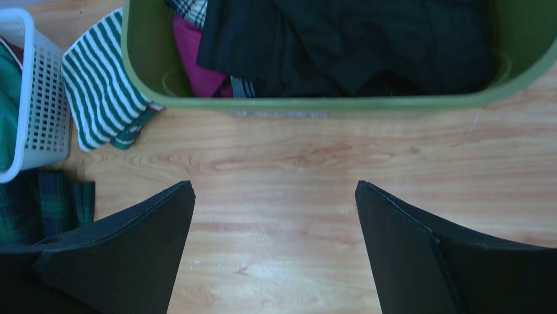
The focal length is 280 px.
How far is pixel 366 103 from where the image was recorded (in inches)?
8.62

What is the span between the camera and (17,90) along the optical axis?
429 mm

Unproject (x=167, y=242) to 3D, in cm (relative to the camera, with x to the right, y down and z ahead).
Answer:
(-4.4, 3.6, 11.5)

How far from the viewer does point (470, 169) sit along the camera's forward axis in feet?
1.130

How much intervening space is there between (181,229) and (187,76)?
0.903ft

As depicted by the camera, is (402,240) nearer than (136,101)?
Yes

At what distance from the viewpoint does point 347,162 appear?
384 millimetres

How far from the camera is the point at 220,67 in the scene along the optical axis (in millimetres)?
299

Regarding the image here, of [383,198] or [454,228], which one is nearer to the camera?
[454,228]

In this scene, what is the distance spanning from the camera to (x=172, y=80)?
0.331 metres

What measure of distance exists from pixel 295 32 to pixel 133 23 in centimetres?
16.8

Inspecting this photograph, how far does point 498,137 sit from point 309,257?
0.927ft

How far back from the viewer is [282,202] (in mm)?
404

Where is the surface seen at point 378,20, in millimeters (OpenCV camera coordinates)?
(103, -134, 276)

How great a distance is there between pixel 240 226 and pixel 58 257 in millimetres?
368

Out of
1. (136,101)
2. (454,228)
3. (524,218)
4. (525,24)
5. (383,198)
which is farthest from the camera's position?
(136,101)

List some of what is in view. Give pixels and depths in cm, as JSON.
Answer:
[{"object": "magenta cloth", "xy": [193, 68], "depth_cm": 32.4}]

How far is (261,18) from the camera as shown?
0.290 meters
